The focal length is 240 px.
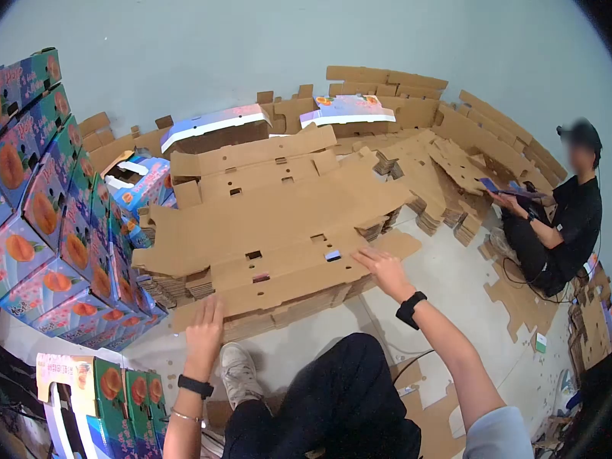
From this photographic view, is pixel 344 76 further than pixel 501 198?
Yes

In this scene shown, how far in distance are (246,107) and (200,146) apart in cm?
30.2

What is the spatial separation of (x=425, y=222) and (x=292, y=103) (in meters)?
0.832

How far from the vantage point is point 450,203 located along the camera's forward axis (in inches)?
35.96

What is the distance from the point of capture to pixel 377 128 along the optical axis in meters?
1.297

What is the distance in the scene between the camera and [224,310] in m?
0.400

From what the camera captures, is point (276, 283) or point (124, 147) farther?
point (124, 147)

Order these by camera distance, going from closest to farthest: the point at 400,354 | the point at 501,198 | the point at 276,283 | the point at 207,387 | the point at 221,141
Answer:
the point at 207,387, the point at 276,283, the point at 400,354, the point at 501,198, the point at 221,141

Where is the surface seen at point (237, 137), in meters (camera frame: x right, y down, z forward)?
(-0.339, -0.458, 1.065)

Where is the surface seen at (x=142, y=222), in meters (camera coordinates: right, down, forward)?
(-0.495, -0.018, 0.589)

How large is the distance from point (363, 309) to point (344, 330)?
93 mm

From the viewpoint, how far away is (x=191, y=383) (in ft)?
0.992

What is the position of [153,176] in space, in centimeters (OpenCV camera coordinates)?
(-54.3, -18.9, 69.1)

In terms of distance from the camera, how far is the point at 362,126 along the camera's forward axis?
1.220m

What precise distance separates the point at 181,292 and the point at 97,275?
32.5 centimetres

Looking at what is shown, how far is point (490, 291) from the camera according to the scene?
2.322ft

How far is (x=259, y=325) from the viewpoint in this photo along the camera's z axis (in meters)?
0.542

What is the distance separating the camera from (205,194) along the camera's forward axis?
0.702 m

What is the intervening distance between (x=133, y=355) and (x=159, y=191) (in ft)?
1.900

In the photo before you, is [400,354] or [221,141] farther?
[221,141]

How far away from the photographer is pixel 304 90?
40.71 inches

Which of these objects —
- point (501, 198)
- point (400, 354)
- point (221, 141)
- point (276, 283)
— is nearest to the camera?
point (276, 283)

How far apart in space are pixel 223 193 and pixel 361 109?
0.857 meters
